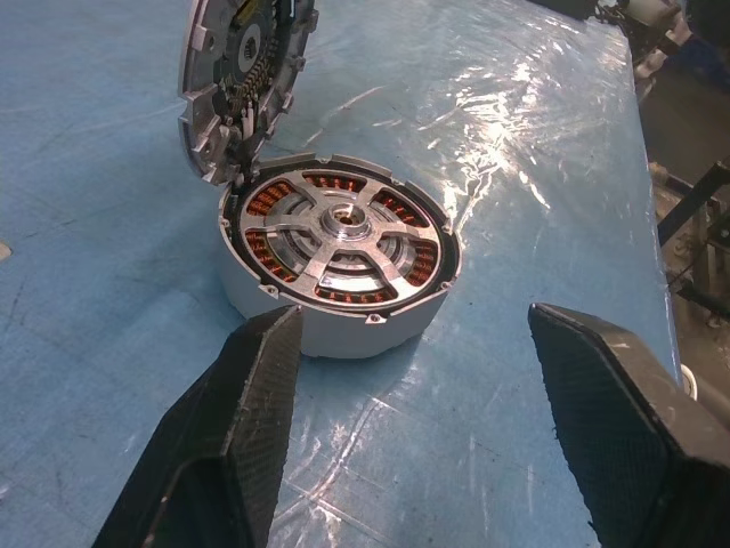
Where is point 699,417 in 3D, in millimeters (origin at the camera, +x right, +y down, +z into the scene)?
(47, 20, 62)

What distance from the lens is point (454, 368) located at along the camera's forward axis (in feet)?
0.595

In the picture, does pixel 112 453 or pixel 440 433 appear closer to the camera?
pixel 112 453

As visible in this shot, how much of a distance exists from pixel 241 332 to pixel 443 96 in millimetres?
354

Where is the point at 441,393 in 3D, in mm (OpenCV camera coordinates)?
(28, 44, 171)

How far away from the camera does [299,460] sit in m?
0.141

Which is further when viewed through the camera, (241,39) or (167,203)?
(167,203)

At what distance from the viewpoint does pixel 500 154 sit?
335mm

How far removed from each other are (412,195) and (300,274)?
0.250 ft

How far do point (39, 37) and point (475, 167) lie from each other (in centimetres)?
29.0

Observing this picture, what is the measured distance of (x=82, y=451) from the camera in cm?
12.5

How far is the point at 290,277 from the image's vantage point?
0.156m

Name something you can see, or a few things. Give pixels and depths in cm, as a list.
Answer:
- spoked rotor (339, 230): 17.2 cm

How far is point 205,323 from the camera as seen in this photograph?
6.48 inches

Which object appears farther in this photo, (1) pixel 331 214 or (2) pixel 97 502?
(1) pixel 331 214

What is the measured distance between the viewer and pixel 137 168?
0.213m

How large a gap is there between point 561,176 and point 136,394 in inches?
12.56

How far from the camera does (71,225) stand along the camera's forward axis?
0.178 metres
